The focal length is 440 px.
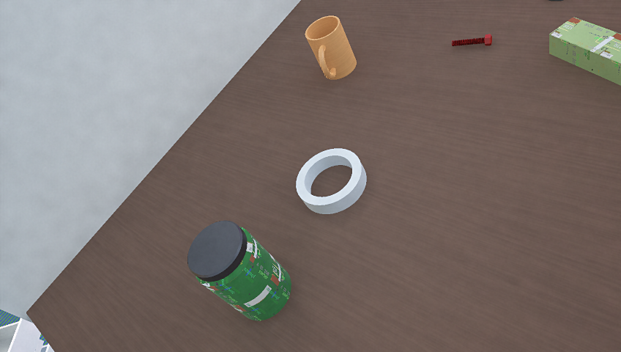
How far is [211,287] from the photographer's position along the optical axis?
1.631 ft

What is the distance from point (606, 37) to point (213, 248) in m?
0.572

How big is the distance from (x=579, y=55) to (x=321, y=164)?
0.388m

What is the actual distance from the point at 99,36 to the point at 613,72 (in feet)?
2.547

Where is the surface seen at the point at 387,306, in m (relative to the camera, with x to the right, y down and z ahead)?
(0.090, 0.154, 0.519)

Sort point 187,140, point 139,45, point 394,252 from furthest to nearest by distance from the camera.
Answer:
point 187,140, point 139,45, point 394,252

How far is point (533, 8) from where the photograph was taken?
2.374ft

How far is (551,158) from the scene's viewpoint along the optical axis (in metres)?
0.549

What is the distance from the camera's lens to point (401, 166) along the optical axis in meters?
0.636

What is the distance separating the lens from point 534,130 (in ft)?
1.911

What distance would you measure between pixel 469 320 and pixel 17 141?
0.705 meters

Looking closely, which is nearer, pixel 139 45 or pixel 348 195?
pixel 348 195

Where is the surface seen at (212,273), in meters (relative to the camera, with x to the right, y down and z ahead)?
(-0.108, 0.107, 0.482)

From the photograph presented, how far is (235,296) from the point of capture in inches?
20.23

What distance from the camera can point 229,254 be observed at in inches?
19.24

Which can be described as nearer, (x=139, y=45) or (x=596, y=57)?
(x=596, y=57)

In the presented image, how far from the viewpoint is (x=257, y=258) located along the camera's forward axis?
51.3 cm

